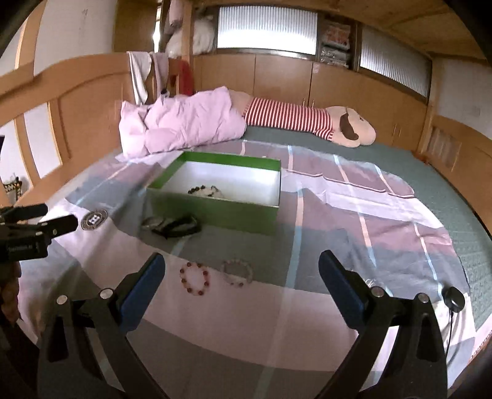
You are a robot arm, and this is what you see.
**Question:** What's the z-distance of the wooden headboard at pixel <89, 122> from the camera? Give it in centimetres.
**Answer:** 48.9 centimetres

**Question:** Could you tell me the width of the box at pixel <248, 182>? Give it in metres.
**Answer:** 0.303 metres

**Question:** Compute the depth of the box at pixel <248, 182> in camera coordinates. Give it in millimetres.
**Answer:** 523 millimetres

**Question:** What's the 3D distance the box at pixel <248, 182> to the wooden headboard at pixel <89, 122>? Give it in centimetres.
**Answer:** 64.0 centimetres

